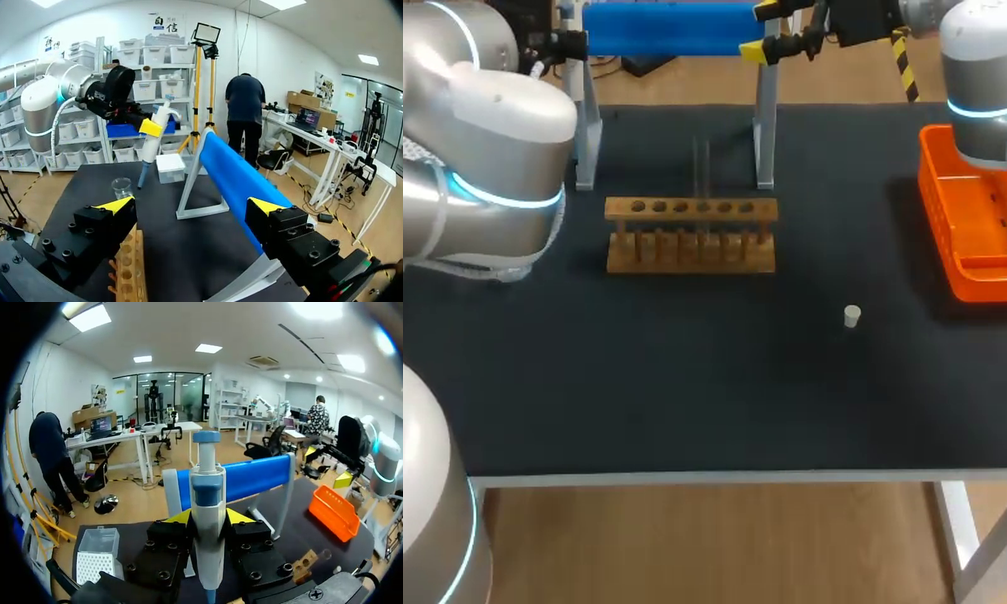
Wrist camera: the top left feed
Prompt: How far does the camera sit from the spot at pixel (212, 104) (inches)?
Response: ~79.2 inches

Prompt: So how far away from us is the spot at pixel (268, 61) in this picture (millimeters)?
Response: ~2412 millimeters

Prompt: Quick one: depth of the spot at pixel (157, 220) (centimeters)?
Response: ~42.0 centimeters

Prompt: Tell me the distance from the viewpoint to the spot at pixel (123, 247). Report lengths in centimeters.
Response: ~24.0 centimeters

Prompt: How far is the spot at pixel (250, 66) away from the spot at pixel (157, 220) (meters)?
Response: ~2.775 meters

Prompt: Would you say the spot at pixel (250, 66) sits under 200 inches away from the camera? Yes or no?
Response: Yes

